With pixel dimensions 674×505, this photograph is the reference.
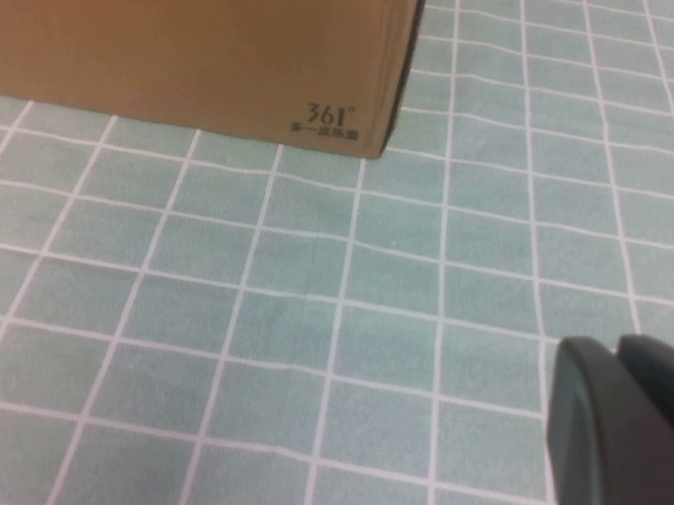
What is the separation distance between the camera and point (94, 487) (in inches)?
11.73

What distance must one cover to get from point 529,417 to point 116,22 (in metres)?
0.273

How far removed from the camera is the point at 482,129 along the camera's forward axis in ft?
1.522

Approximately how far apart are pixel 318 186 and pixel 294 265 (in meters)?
0.060

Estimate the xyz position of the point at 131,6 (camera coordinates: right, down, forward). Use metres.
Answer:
(-0.099, -0.118, 0.359)

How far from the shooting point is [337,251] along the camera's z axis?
1.276 ft

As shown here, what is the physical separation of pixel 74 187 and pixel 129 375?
12.2 centimetres

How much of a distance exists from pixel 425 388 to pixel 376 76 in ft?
0.520

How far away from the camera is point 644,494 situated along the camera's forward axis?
7.3cm

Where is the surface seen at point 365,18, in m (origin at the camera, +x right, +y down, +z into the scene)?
(0.013, -0.110, 0.352)

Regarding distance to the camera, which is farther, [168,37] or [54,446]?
[168,37]

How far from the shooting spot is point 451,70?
19.64 inches

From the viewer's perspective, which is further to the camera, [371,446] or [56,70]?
[56,70]

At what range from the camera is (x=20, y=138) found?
41.8 cm

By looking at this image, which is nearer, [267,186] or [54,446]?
[54,446]

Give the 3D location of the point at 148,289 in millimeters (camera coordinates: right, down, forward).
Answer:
(-92, 18, 362)

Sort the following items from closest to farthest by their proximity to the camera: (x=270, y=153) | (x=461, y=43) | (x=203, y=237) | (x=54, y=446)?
(x=54, y=446) < (x=203, y=237) < (x=270, y=153) < (x=461, y=43)

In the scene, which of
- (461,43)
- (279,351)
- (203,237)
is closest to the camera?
(279,351)

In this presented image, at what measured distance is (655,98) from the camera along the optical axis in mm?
501

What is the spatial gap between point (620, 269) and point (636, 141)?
111mm

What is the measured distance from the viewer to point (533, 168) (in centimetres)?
44.6

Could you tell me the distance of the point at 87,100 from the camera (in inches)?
16.46

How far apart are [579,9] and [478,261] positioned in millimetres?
273
